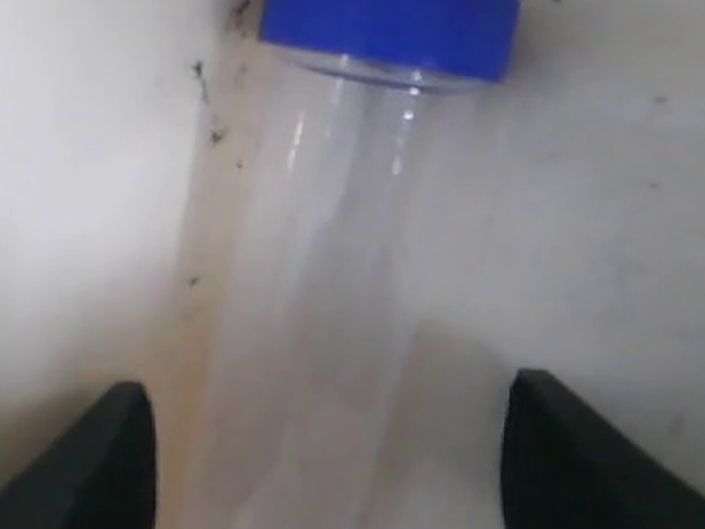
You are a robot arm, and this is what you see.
the surface at (612,261) camera distance: 110 millimetres
the surface at (474,80) camera distance: 103 millimetres
depth at the surface at (677,154): 106 millimetres
the surface at (409,238) camera distance: 119 millimetres
camera range to the surface at (630,120): 107 millimetres
